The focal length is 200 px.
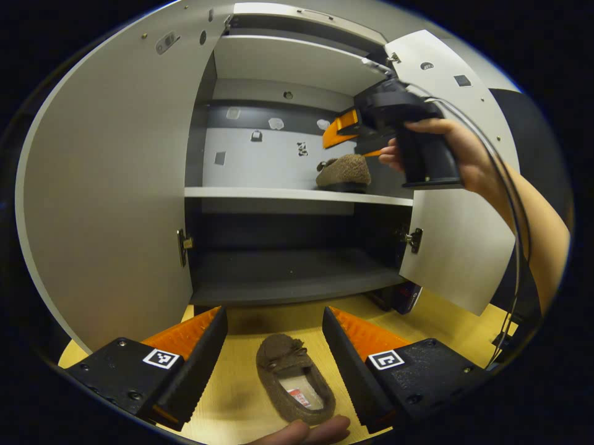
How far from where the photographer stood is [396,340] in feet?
0.28

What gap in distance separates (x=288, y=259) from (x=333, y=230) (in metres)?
0.21

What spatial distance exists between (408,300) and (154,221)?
53.6 centimetres

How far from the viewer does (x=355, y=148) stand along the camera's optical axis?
0.62 metres

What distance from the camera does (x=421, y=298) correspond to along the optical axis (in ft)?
1.60

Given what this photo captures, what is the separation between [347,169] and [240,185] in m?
0.32

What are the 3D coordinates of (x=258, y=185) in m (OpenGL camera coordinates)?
(-0.108, 0.123, -0.551)

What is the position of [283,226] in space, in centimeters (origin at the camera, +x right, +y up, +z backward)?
(-3.7, -1.3, -56.0)

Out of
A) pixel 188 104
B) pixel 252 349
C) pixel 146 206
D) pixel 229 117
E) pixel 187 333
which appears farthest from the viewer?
pixel 229 117

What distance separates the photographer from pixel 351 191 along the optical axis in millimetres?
358

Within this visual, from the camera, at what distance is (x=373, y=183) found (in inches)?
21.94

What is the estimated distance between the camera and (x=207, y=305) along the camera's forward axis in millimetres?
263

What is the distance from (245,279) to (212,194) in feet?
0.63

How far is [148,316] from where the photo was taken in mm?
122

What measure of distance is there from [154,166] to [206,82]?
36.8cm

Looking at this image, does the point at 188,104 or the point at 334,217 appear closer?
the point at 188,104

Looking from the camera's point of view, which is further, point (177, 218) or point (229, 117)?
point (229, 117)

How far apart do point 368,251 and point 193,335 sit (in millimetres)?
534

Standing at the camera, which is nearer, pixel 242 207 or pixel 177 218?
pixel 177 218

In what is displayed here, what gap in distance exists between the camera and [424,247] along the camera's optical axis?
358 millimetres

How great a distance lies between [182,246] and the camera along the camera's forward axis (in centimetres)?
23.5

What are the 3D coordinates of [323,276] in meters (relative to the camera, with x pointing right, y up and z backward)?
(0.056, -0.125, -0.389)

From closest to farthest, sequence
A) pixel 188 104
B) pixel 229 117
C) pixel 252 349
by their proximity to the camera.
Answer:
pixel 188 104 < pixel 252 349 < pixel 229 117
